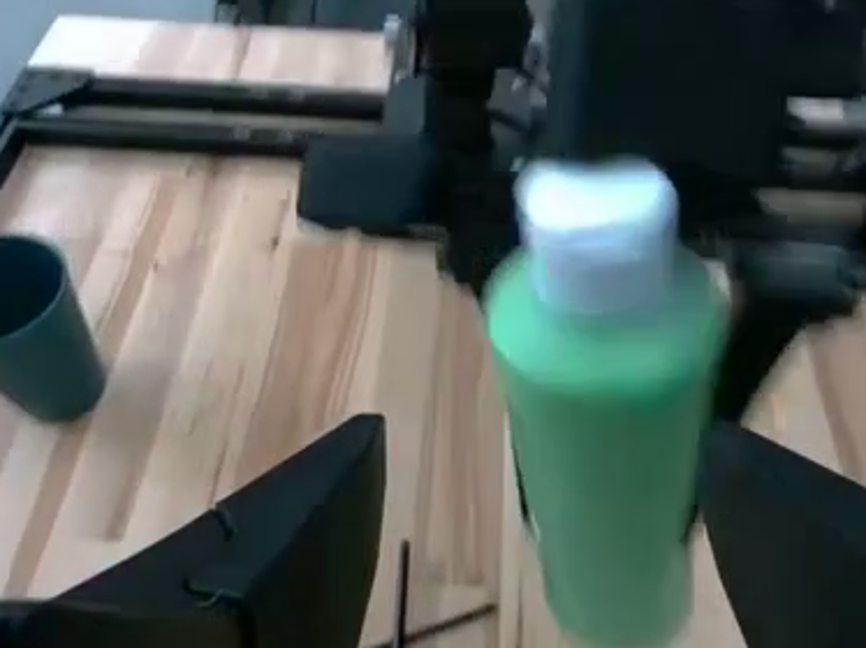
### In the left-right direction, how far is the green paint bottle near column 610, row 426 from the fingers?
15 millimeters to the right

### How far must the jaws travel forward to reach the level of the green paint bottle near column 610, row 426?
32 millimeters

